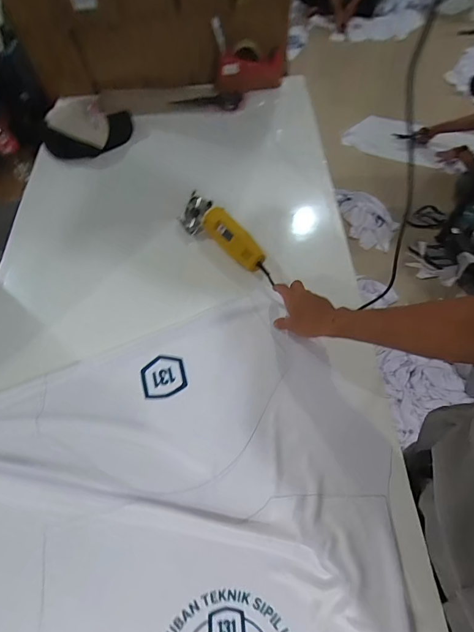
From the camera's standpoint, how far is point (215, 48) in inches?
44.72

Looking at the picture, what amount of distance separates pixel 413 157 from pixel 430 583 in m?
2.088

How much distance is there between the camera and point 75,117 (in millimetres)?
972

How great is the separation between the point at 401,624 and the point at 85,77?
148.4 cm

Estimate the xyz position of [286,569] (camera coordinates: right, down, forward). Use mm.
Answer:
(70, 355, 503)

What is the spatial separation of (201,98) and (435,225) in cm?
124.4

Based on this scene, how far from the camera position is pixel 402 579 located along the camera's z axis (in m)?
0.491

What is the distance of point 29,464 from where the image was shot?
1.937ft

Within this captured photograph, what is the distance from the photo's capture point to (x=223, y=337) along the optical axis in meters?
0.701

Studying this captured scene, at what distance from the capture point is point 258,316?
72.1 centimetres

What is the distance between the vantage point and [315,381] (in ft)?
2.132

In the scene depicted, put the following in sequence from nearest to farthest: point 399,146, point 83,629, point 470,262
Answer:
point 83,629, point 470,262, point 399,146

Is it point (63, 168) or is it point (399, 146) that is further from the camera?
point (399, 146)

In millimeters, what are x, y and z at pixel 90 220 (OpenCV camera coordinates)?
(-388, -251, 955)

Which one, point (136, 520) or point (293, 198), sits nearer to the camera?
point (136, 520)

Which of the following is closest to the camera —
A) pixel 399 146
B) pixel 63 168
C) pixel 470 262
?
pixel 63 168

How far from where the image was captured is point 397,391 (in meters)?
1.390

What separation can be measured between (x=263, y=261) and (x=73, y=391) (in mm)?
442

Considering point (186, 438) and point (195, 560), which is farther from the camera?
point (186, 438)

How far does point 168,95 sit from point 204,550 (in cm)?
118.9

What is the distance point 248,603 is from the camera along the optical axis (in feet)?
1.604

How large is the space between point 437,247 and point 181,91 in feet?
4.228

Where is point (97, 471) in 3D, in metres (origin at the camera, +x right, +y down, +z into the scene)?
(-0.226, 0.253, 0.580)
